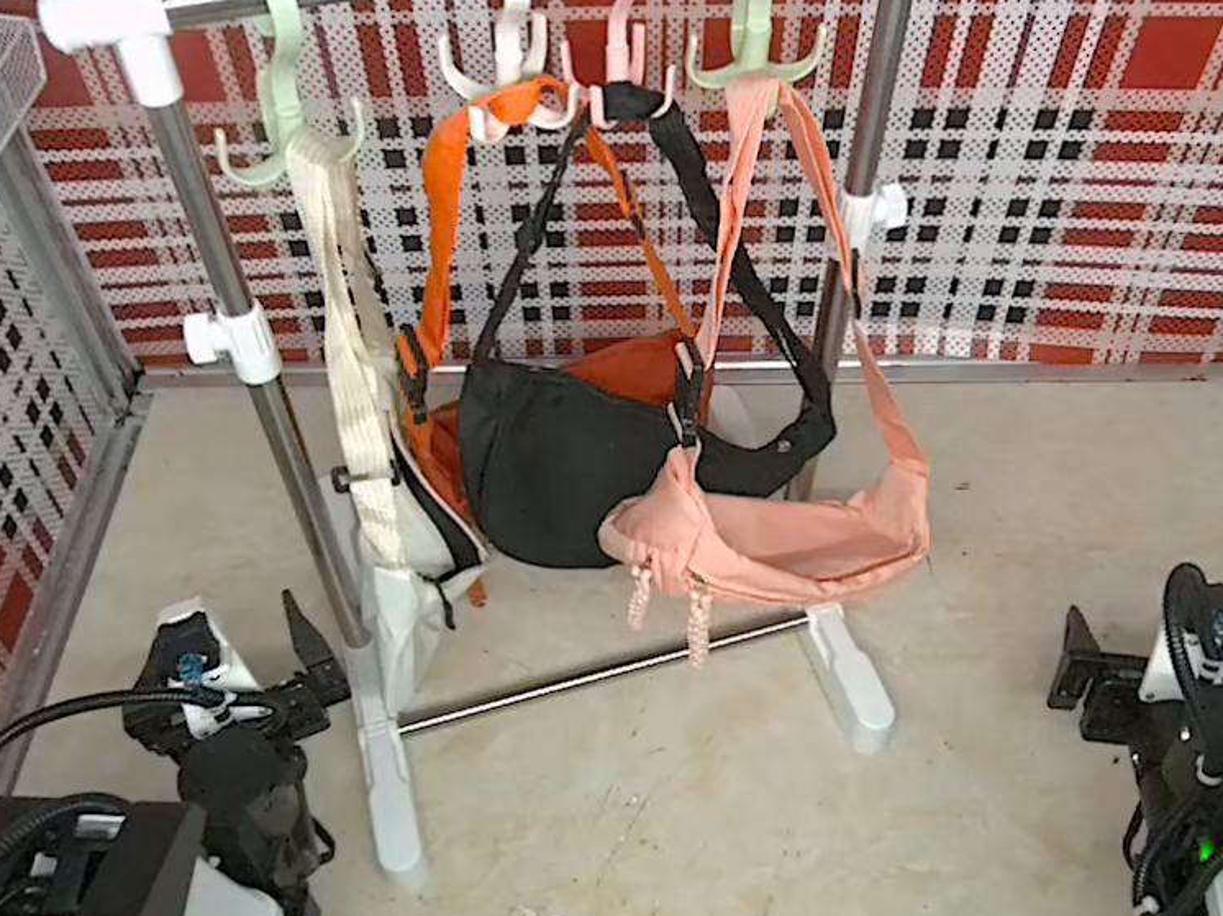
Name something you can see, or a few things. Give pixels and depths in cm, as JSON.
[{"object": "black fanny pack", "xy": [548, 461], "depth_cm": 83.4}, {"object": "pink fanny pack", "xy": [699, 535], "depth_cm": 80.1}, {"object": "orange fanny pack", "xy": [438, 423], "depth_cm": 82.9}, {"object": "garment rack steel white", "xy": [235, 341], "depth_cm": 70.3}, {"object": "pink hook", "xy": [627, 59], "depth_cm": 64.9}, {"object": "cream fanny pack", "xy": [402, 541], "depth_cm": 74.1}]
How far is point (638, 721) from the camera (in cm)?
98.6
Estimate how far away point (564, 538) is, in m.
0.89
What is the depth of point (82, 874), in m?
0.54
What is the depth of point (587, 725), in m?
0.98
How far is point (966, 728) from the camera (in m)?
0.97
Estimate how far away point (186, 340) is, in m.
0.70
